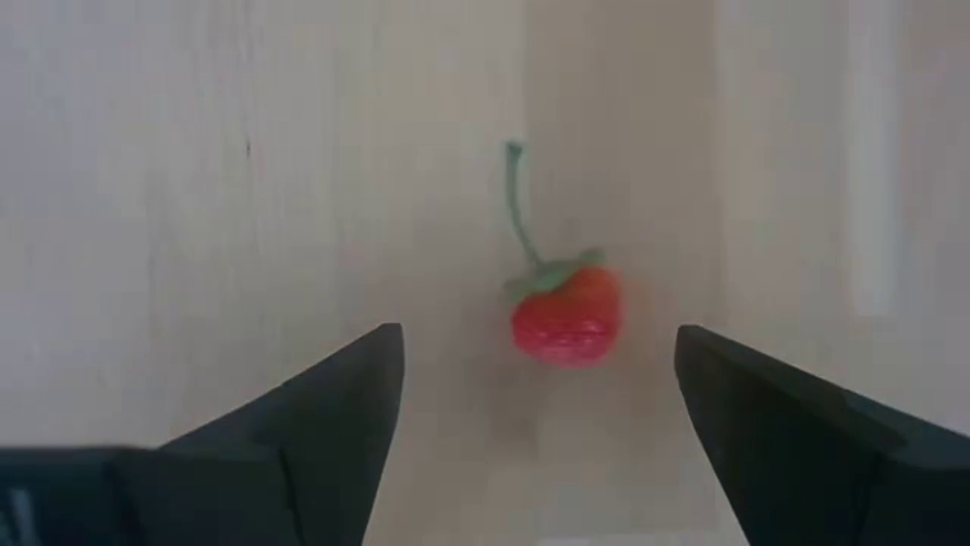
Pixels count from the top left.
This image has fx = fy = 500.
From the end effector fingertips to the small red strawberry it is 12 millimetres.
